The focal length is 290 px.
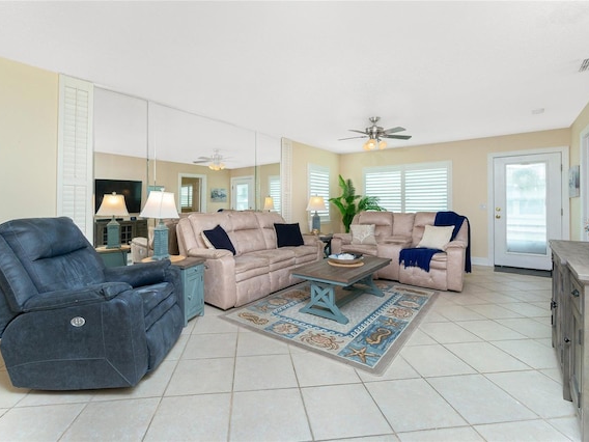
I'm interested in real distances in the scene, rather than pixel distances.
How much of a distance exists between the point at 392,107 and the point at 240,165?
2413 mm

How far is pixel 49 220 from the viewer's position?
2092 millimetres

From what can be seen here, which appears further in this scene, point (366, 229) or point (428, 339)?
point (366, 229)

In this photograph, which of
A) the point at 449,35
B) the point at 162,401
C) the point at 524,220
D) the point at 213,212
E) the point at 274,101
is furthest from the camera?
the point at 524,220

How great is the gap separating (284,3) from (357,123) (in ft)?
9.28

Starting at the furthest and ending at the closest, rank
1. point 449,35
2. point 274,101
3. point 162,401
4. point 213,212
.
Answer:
1. point 213,212
2. point 274,101
3. point 449,35
4. point 162,401

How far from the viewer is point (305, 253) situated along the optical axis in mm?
4224

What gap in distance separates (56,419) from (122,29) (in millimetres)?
2497

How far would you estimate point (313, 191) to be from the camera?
6.21 metres

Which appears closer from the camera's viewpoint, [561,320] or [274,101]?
[561,320]

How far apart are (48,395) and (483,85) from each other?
4.49 m

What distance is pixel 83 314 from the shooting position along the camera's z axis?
1629 mm

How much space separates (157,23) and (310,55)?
118cm

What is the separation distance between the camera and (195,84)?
118 inches

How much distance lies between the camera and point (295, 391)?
1.76 metres

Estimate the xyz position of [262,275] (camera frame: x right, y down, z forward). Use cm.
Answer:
(-39, 67, 352)

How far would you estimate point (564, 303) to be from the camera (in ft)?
5.70

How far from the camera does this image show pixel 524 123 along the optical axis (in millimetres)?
4535

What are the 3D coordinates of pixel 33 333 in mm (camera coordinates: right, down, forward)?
(-1510, 651, 1633)

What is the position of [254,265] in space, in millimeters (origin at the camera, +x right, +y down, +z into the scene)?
(-475, 520, 3399)

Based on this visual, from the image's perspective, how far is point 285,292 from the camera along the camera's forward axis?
380cm

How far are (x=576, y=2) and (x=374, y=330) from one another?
267 cm

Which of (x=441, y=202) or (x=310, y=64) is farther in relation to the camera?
(x=441, y=202)
